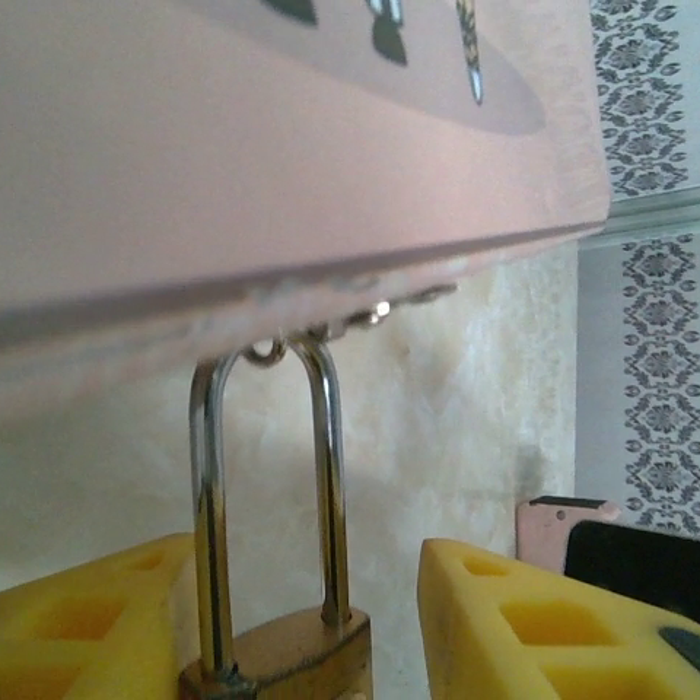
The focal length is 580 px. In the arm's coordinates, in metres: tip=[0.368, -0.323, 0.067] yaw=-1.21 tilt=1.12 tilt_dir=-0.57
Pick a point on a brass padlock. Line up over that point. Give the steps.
Brass padlock: pixel (311, 652)
Where the gripper would land: (109, 530)
Offset right in the image ≈ -0.012 m, after correcting for the viewing angle (in raw pixels, the point is right of the landing spot)
Offset up in the image ≈ -0.008 m
Image right, in the arm's axes = (cos(yaw), sin(yaw)) = (cos(-1.21), sin(-1.21)) = (0.353, -0.936)
Image up, in the arm's axes = (-sin(yaw), cos(yaw)) = (0.936, 0.353)
Move = offset right × image right + offset up × image up = -0.012 × (0.353, -0.936) + (-0.008) × (0.936, 0.353) = (-0.012, 0.008) m
Goal = tip + move = (0.368, -0.323) + (-0.012, 0.008) = (0.356, -0.315) m
Distance to move = √((-0.012)² + 0.008²) = 0.014 m
Lined up to begin with (within 0.02 m)? 0.014 < 0.02, so yes
